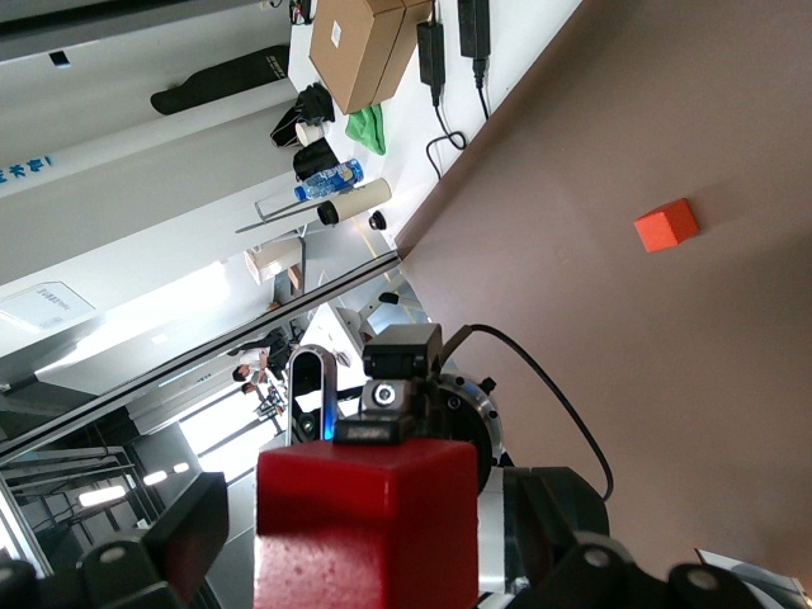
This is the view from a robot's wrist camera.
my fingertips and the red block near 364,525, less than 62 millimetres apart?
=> Yes.
